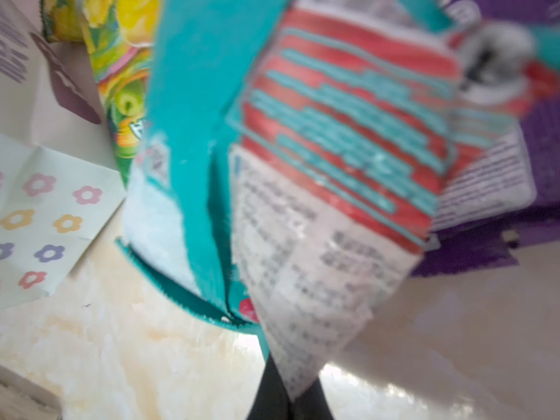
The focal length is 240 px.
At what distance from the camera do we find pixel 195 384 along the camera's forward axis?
0.471 feet

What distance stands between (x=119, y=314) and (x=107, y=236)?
0.054 metres

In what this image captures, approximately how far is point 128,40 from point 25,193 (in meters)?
0.091

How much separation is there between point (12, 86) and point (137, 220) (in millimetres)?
103

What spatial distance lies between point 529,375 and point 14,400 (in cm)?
35.5

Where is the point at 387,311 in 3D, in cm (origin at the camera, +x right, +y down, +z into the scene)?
(4.9, 4.3, 10.4)

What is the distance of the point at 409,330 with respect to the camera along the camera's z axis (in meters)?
0.100

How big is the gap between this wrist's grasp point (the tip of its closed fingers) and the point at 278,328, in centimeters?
4.0

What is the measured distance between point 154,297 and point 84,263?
76 mm

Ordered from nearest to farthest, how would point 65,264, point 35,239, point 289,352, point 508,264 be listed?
point 289,352
point 508,264
point 35,239
point 65,264

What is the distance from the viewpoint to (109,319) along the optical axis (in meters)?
0.175

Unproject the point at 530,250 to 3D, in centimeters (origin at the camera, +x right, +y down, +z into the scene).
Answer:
(9.5, 1.4, 8.5)

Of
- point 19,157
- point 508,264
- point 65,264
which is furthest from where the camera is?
point 65,264

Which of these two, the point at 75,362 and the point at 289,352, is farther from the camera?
the point at 75,362

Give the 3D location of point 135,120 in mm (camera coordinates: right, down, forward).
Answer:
(-75, -44, 125)

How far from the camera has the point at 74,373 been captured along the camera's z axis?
7.42 inches

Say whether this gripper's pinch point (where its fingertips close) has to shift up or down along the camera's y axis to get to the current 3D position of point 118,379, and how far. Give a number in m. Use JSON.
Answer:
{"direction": "down", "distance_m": 0.061}

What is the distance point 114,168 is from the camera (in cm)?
14.9

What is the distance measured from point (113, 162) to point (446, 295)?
0.624 ft

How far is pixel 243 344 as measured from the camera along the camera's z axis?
13.2 cm

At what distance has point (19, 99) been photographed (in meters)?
0.120

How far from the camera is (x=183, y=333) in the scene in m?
0.148

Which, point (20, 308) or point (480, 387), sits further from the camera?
point (20, 308)

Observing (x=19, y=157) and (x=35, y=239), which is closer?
(x=19, y=157)

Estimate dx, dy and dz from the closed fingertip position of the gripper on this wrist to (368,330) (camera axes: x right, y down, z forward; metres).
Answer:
(0.039, 0.001, 0.013)

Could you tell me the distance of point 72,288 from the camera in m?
0.193

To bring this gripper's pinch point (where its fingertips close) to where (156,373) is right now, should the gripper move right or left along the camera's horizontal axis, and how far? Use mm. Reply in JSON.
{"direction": "left", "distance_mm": 83}
